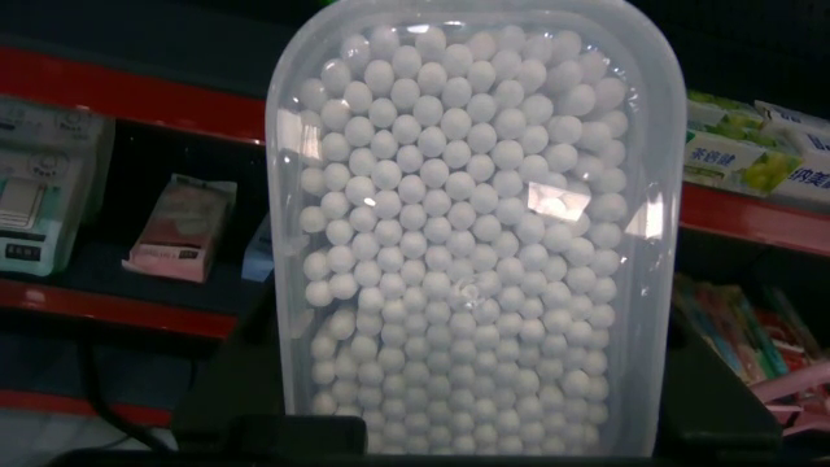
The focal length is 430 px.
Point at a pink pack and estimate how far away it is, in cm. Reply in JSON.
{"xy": [171, 253], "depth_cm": 67.3}
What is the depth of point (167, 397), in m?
0.90
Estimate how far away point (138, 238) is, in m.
0.72
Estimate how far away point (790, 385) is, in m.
0.46
